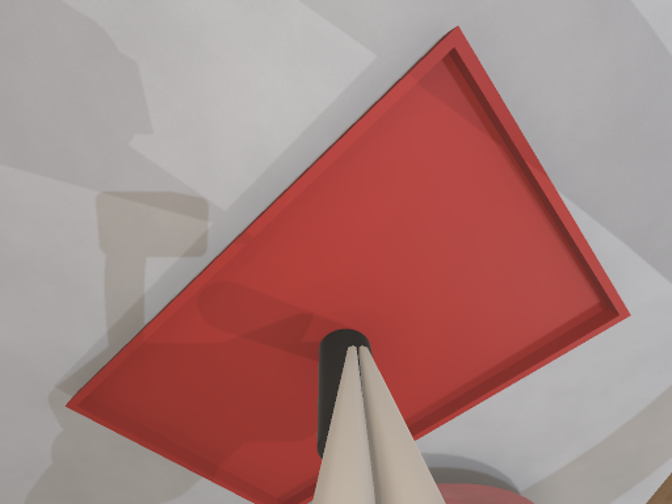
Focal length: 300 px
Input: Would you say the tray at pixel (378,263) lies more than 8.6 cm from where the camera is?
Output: Yep.
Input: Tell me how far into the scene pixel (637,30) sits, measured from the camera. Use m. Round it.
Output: 0.13 m.
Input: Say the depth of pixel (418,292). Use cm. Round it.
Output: 17 cm.
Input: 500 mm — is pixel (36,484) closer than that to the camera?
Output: Yep.
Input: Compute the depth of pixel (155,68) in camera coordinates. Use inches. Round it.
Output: 5 in.
